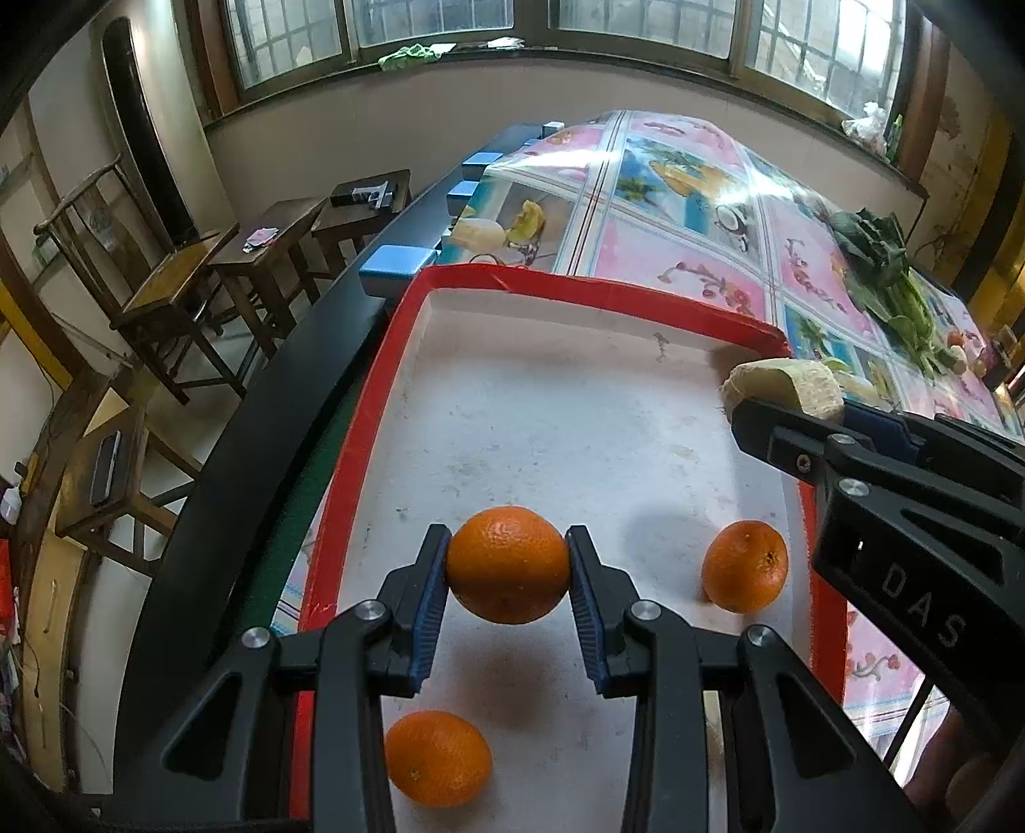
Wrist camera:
For the orange at (507, 565) versus the red-rimmed white tray at (553, 395), closer to the camera is the orange.
The orange at (507, 565) lies at a distance from the red-rimmed white tray at (553, 395) of about 4 in.
